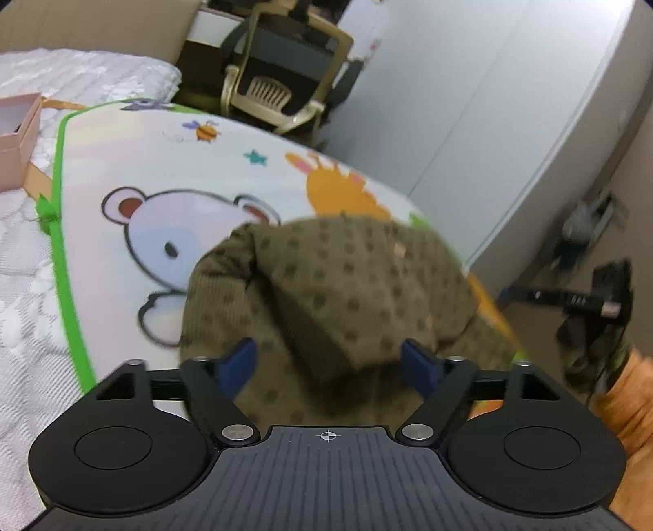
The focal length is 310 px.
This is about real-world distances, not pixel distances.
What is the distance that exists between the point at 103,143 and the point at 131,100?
22.7cm

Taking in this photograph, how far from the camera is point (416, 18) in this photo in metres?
1.066

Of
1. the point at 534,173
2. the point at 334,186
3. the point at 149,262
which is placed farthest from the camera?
the point at 534,173

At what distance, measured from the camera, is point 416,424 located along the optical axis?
0.209ft

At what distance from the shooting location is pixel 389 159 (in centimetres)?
123.7

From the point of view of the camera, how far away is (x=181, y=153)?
381 millimetres

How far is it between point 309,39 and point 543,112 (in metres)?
0.920

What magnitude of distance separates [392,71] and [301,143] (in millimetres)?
577

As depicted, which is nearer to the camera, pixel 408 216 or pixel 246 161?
pixel 246 161

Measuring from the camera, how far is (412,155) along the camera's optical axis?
1.132m

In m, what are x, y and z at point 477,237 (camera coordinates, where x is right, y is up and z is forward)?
(0.482, 0.108, 0.901)

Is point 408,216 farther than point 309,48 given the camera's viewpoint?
No

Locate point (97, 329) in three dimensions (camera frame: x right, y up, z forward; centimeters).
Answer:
(-16.0, -4.0, 16.7)

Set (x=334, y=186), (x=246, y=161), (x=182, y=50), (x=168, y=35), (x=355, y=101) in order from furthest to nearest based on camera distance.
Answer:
1. (x=355, y=101)
2. (x=182, y=50)
3. (x=168, y=35)
4. (x=334, y=186)
5. (x=246, y=161)

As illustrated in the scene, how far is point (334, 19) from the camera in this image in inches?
50.14

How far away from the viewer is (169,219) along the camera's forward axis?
0.284m

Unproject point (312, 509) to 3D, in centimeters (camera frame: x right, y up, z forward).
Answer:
(-0.3, -4.0, 4.1)

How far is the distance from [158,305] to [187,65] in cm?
152.1

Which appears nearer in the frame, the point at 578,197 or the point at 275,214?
the point at 275,214

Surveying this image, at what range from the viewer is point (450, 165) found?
0.985 meters

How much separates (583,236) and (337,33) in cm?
120.8

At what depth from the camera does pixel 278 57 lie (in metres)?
1.126

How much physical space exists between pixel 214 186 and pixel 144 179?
0.093 meters
